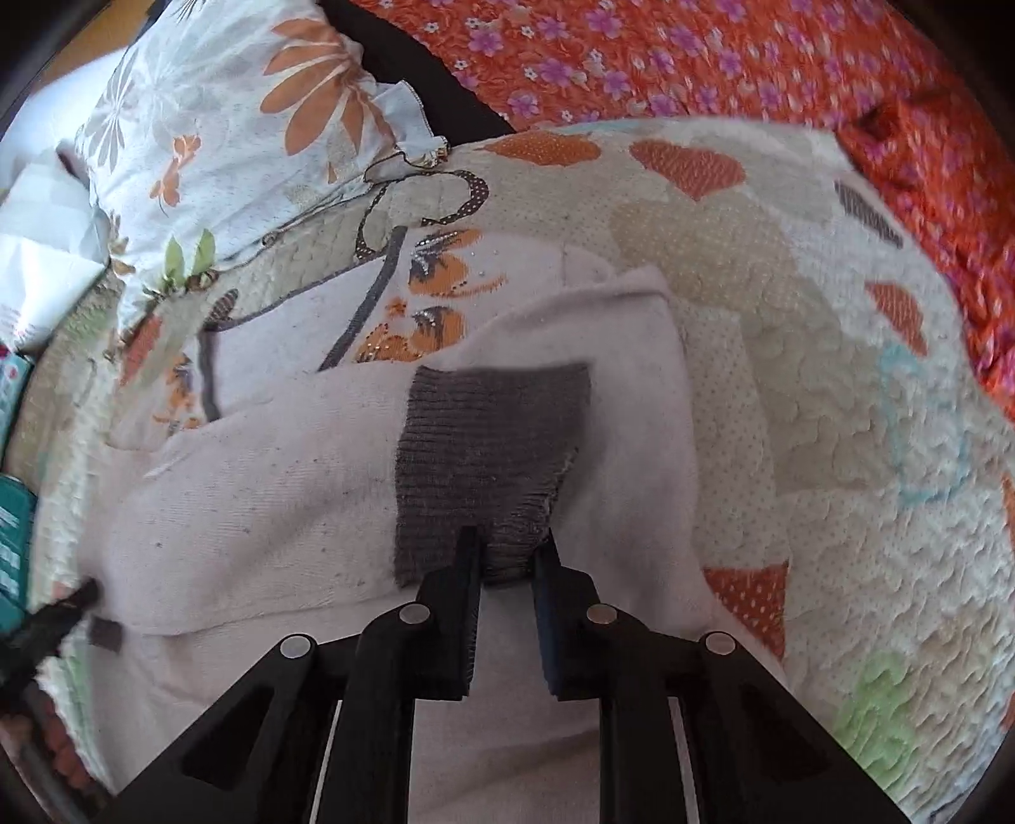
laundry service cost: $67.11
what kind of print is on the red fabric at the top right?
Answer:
it has a print of small pink and purple flowers.
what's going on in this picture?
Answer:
a black gripper is reaching for the sleeve of a pale pink top that's lying folded on a patterned quilt, with a floral pillow nearby.
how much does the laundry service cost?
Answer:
the laundry service costs $67.11.
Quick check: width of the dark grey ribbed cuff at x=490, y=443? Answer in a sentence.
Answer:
In reality, the dark grey ribbed cuff at x=490, y=443 is 5.8 cm wide.
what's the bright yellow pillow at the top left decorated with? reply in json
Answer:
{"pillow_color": "white, not bright yellow", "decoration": "flowers and leaves, including a big orange flower"}
